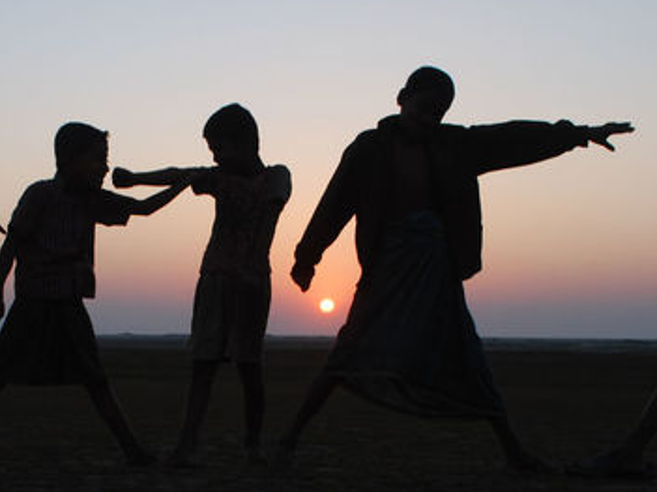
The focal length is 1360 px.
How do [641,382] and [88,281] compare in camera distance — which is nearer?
[88,281]

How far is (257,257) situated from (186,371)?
18.5 metres

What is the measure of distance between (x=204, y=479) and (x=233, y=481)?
150 mm

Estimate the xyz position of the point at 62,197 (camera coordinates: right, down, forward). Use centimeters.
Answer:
(-135, -25, 681)

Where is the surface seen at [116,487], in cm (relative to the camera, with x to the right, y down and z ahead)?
(-89, 102, 566)

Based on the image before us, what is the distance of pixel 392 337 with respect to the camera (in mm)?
6448

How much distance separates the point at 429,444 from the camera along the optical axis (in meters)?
8.24

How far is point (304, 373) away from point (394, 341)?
758 inches

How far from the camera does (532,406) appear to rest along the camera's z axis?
1352cm

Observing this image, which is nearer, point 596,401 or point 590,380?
point 596,401

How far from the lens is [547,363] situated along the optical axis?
109ft

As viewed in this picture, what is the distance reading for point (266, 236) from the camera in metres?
7.02

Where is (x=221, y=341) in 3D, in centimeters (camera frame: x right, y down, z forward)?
(-54, 48, 688)

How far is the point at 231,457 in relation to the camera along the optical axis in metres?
7.32

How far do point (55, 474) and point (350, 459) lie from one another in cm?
170

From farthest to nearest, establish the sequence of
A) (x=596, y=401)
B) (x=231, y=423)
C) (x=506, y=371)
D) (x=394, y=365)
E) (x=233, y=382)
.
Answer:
(x=506, y=371) > (x=233, y=382) > (x=596, y=401) > (x=231, y=423) > (x=394, y=365)

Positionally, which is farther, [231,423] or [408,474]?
[231,423]

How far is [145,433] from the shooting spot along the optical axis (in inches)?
365

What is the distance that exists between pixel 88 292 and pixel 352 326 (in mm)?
1360

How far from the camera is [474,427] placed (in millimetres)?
9719

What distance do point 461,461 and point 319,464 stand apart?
78 centimetres

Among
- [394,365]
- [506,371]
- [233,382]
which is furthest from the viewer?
[506,371]

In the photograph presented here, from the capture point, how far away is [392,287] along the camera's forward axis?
21.4 feet
